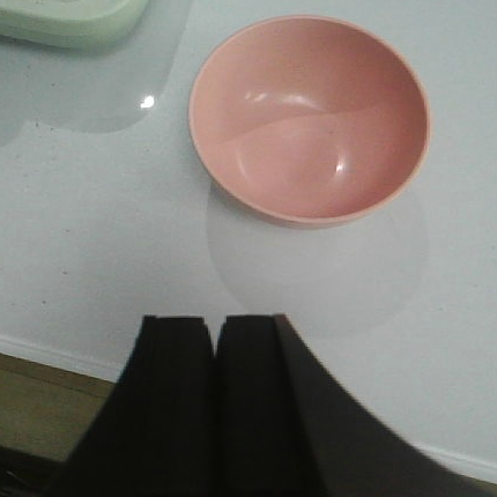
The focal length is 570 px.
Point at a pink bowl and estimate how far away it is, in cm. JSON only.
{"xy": [309, 112], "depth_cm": 37.3}
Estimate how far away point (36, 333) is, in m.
0.329
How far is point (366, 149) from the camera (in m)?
0.352
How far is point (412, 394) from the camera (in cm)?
31.6
